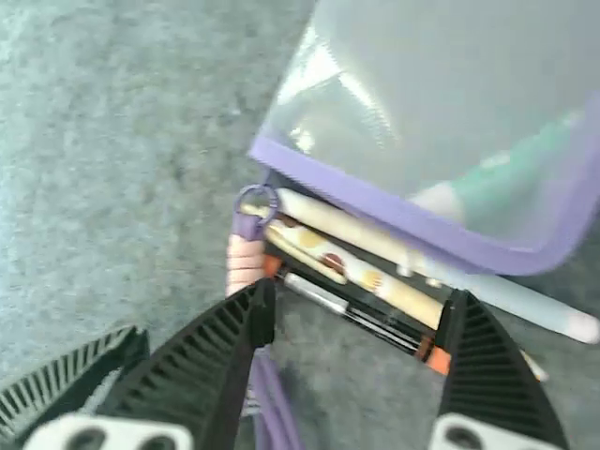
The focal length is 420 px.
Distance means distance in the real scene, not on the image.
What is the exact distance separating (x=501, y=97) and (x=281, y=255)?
119 millimetres

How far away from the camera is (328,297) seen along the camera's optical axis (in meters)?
0.185

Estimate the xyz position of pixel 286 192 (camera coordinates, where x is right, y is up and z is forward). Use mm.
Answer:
(-11, 15, 193)

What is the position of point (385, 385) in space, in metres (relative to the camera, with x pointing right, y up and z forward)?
(0.034, -0.071, 0.189)

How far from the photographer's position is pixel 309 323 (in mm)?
197

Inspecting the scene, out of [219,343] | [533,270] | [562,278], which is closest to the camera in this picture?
[219,343]

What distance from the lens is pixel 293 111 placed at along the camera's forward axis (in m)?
0.201

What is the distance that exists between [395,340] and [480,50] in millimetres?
130

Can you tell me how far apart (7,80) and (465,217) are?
0.253 meters

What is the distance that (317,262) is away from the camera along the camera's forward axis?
0.187 metres

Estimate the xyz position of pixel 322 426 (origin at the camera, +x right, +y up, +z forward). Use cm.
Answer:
(0.6, -9.2, 19.5)

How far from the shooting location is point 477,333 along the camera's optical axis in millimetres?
107

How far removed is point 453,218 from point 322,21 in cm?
11.0

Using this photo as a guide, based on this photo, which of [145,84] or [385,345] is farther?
[145,84]

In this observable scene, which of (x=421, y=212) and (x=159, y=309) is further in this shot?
(x=159, y=309)

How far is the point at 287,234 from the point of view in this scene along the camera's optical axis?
18.8 cm

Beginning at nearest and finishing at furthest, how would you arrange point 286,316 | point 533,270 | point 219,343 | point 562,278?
point 219,343 → point 533,270 → point 562,278 → point 286,316

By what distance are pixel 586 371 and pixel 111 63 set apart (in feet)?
0.867

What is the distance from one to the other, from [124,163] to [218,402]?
0.170 meters

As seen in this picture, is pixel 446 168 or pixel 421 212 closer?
pixel 421 212

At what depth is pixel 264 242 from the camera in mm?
199

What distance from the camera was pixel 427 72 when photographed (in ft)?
0.617

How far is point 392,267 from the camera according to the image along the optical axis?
0.187 metres
